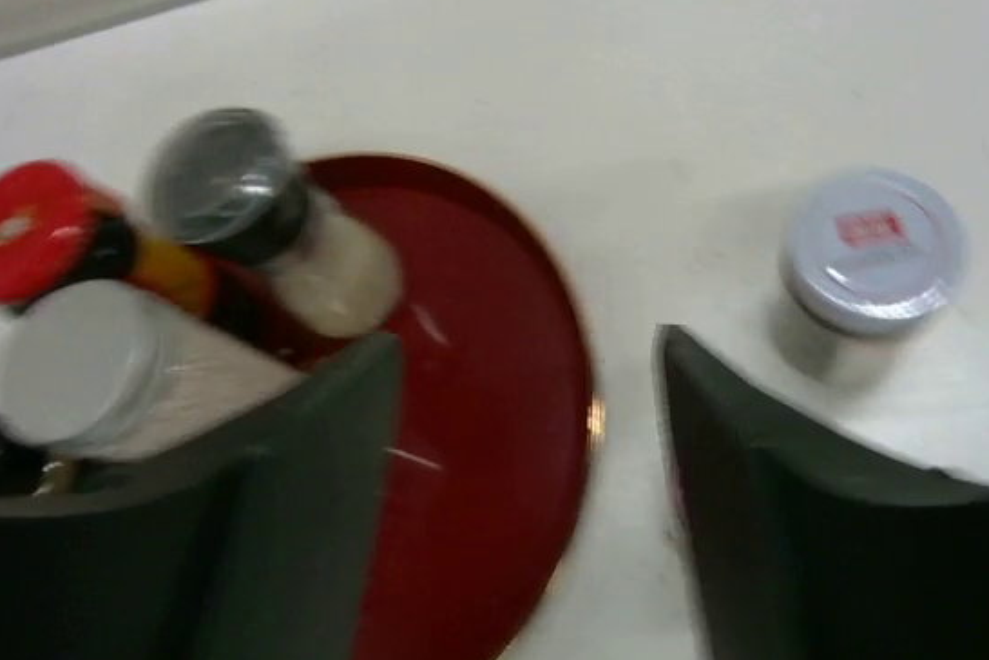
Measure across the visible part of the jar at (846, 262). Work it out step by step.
Actual size ~ 5.7 cm
Edges: (795, 215), (917, 326)
Apparent size = sqrt((917 - 795)**2 + (326 - 215)**2) = 165 px
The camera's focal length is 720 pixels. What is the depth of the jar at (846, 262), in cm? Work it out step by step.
Depth = focal length * actual size / apparent size = 720 * 5.7 / 165 = 24.9 cm
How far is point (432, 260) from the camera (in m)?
0.398
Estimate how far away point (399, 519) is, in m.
0.342
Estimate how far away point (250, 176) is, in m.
0.278
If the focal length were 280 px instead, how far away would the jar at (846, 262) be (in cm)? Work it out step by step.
Depth = focal length * actual size / apparent size = 280 * 5.7 / 165 = 9.7 cm
